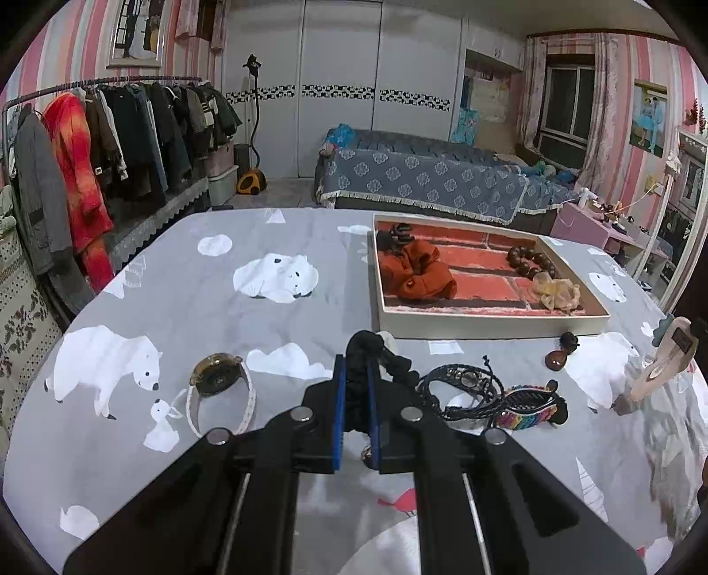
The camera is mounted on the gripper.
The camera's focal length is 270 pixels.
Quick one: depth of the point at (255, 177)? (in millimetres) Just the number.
2721
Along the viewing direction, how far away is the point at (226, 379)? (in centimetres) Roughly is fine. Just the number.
19
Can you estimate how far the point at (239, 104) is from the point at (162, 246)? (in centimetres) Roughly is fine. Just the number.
334
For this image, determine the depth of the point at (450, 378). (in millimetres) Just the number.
219
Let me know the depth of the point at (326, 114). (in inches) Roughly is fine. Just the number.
110
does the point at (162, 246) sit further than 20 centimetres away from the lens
Yes.
